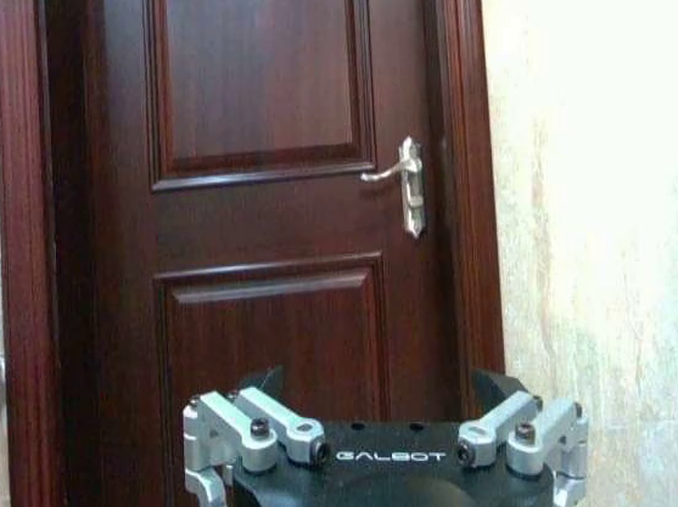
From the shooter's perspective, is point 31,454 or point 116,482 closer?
point 31,454

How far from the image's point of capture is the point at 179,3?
810 millimetres

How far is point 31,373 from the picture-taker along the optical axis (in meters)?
0.684

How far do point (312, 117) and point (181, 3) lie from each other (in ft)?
1.038

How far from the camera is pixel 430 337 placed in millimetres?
782

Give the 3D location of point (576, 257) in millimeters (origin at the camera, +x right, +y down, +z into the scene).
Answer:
(423, 5, 682)

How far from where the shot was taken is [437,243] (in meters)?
0.771

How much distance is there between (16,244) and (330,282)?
0.539 m

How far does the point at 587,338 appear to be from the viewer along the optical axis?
2.222ft

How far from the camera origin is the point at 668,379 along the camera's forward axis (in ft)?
2.198

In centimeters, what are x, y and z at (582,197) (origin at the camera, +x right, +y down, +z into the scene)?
(43.6, -7.5, 68.5)

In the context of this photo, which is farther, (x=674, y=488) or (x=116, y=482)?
(x=116, y=482)

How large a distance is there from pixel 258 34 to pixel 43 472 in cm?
70.1

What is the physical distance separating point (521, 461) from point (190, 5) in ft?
2.899

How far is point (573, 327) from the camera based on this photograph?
26.72 inches

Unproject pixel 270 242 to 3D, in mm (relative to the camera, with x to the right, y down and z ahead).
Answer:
(-135, -16, 796)

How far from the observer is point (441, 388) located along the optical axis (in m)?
0.773

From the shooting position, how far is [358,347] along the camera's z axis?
0.787 metres

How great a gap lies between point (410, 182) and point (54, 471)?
2.399ft

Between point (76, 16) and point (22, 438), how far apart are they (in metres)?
0.586
